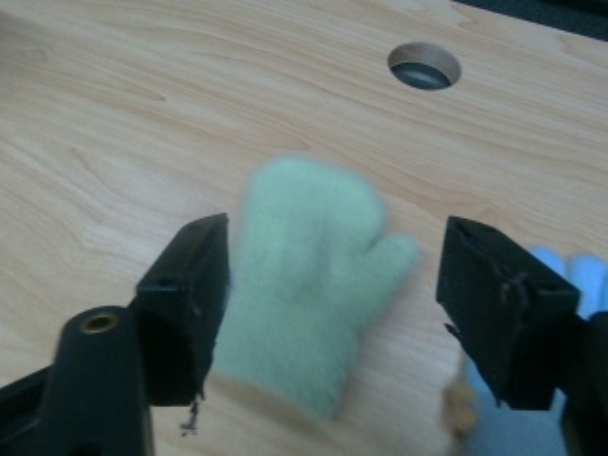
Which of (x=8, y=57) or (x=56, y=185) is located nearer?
(x=56, y=185)

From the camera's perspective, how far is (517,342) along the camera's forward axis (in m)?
0.07

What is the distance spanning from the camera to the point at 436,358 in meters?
0.18

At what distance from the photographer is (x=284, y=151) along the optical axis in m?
0.24

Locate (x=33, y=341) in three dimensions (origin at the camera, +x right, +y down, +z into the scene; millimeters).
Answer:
(-119, 50, 177)

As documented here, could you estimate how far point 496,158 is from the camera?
0.796 feet

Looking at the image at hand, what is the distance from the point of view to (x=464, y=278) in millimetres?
87

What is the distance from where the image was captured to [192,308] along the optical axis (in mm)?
73

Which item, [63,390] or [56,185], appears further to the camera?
[56,185]

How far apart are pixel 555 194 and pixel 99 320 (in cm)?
24.1

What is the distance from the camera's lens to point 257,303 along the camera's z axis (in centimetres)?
17.3

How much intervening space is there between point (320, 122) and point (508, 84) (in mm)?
132

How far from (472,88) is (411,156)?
7.7cm

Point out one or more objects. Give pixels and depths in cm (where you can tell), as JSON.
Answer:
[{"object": "fuzzy pale-green knitted mitten", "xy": [310, 285], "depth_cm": 17.6}, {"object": "blue glove", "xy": [589, 285]}]

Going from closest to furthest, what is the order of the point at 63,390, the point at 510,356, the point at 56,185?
the point at 63,390, the point at 510,356, the point at 56,185

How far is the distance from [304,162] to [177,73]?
12.6cm

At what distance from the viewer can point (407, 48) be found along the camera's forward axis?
0.960 feet

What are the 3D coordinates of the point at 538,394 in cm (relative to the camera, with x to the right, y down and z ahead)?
(4.2, 3.0, 7.4)
